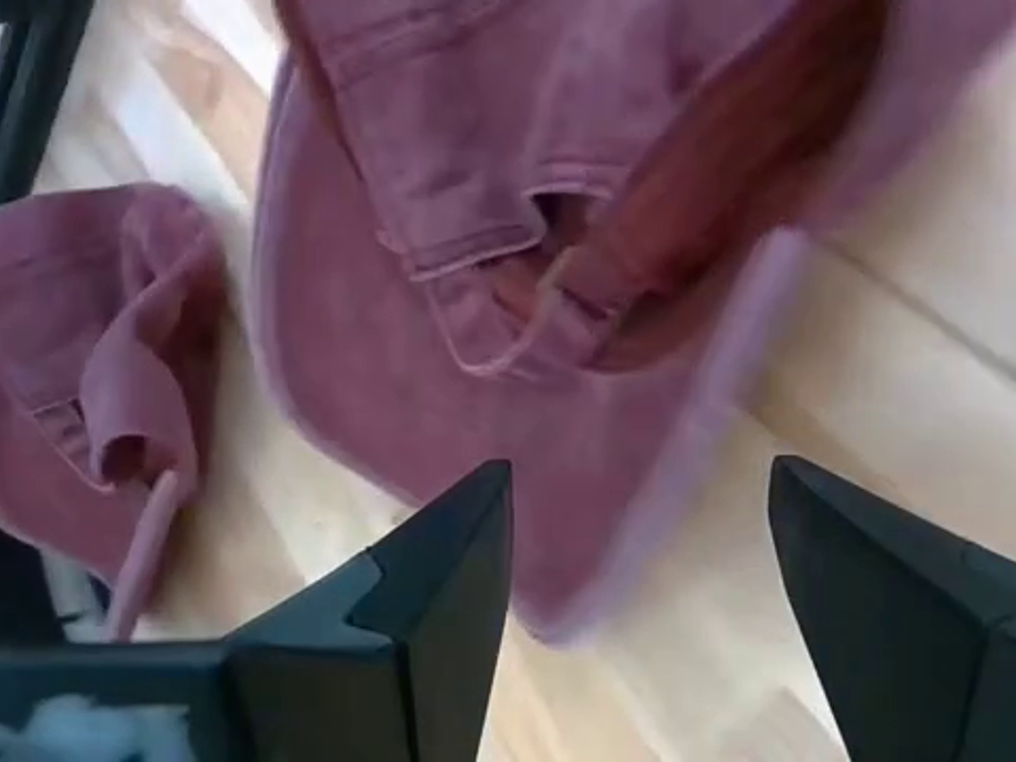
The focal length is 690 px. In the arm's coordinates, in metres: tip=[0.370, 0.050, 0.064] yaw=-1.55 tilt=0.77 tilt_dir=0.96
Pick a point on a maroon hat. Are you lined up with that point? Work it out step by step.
Maroon hat: at (77, 274)
Where the gripper would land, going straight down: (816, 471)
Error right in the image: about -0.333 m
Error up in the image: about 0.081 m
Image right, in the arm's axes = (cos(yaw), sin(yaw)) = (cos(-1.55), sin(-1.55)) = (0.021, -1.000)
Image up, in the arm's axes = (-sin(yaw), cos(yaw)) = (1.000, 0.021)
Move = error right * image right + error up * image up = -0.333 * (0.021, -1.000) + 0.081 * (1.000, 0.021) = (0.074, 0.335) m
Goal = tip + move = (0.370, 0.050) + (0.074, 0.335) = (0.444, 0.385) m
Distance to move = sqrt(0.074^2 + 0.335^2) = 0.343 m
Lined up (within 0.02 m)? 0.343 >= 0.02, so no
